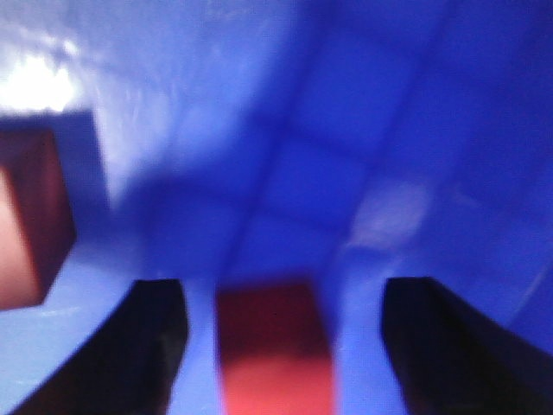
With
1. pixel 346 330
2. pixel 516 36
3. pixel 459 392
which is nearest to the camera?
pixel 459 392

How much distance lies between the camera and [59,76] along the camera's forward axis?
4.80 inches

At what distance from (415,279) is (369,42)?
77 mm

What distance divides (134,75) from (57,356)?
4.05 inches

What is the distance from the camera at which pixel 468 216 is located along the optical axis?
169 millimetres

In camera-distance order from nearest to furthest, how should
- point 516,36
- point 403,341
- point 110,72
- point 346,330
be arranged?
point 403,341, point 110,72, point 516,36, point 346,330

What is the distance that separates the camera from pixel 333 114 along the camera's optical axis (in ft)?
0.473

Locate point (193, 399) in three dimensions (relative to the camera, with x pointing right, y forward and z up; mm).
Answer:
(-34, 171, -82)

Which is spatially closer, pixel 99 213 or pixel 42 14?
pixel 42 14

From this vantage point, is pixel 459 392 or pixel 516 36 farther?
pixel 516 36

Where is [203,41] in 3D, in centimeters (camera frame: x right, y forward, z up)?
(-2.2, 12.7, 4.5)

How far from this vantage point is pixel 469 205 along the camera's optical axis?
16.7cm

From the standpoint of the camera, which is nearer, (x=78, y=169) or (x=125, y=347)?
(x=125, y=347)

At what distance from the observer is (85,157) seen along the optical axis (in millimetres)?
131

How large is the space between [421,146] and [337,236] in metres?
0.045

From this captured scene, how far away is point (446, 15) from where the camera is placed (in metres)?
0.140

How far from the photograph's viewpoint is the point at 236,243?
0.500 feet

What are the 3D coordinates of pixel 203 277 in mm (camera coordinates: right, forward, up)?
(-27, 154, -30)

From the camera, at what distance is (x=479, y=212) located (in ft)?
0.555

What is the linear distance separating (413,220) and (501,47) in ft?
0.222

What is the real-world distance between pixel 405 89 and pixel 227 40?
6.2cm

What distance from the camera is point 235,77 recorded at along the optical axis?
13.3 centimetres

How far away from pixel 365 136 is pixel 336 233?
38 millimetres
